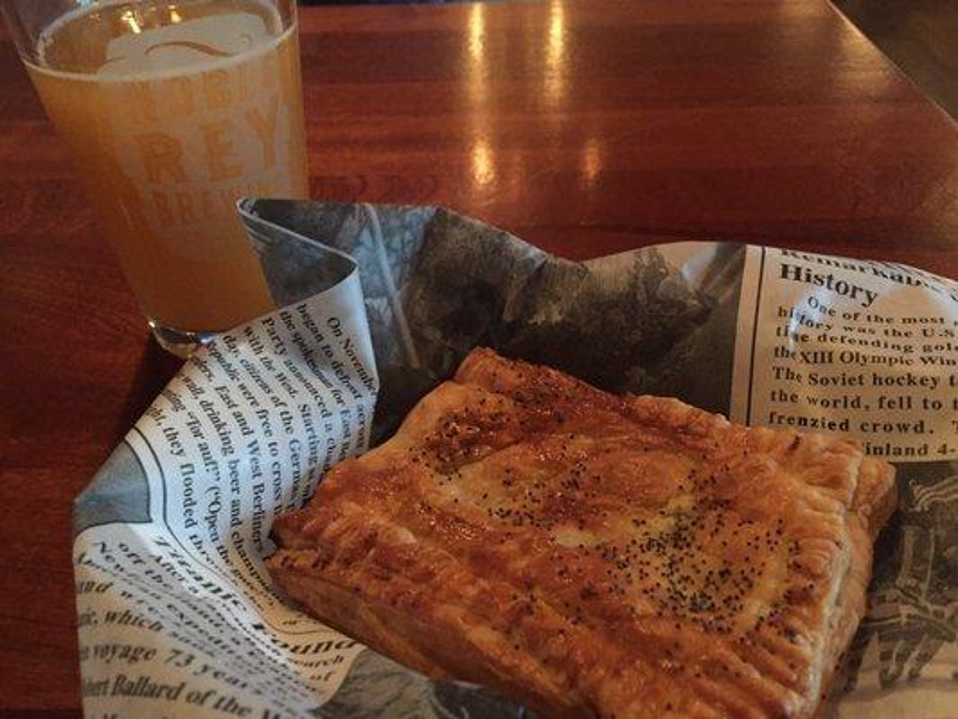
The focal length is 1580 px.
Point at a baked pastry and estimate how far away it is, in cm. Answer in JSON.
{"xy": [592, 549], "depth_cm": 38.6}
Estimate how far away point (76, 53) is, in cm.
43.7
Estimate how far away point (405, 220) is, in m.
0.44
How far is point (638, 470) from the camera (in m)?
0.41
